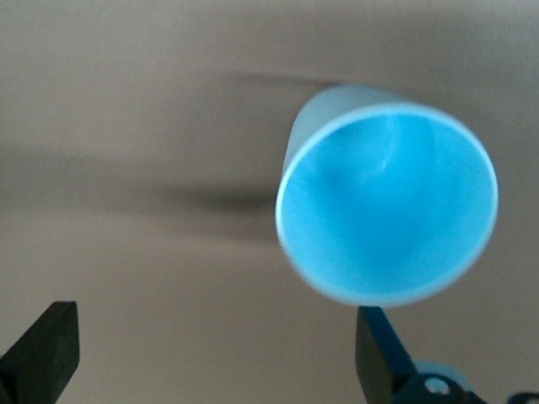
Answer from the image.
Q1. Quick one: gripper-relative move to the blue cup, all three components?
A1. 80 millimetres to the right, 35 millimetres up and 73 millimetres forward in the gripper frame.

